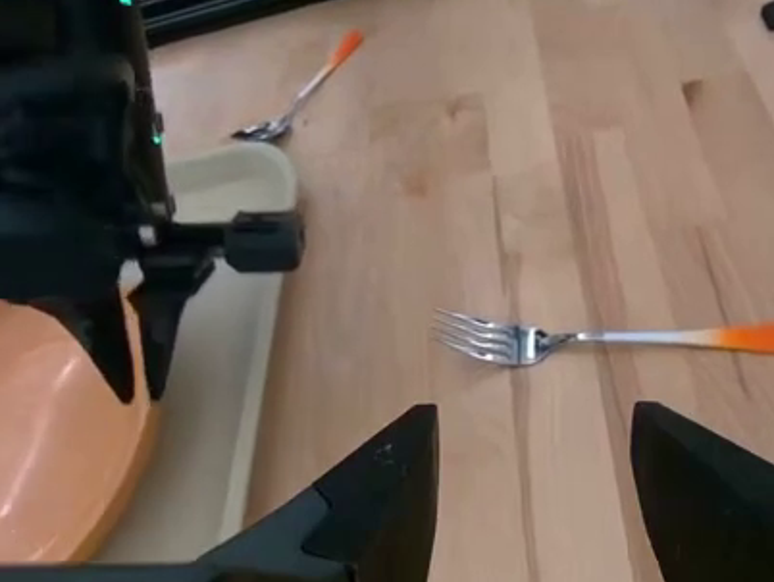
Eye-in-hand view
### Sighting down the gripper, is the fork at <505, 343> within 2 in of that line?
No.

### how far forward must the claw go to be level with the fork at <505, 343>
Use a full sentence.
For the fingertips to be even with the fork at <505, 343>, the arm must advance 24 cm.

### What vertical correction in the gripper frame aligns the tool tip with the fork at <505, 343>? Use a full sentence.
For the arm to point straight at the fork at <505, 343>, its up/down shift in the gripper's frame is 8 cm down.

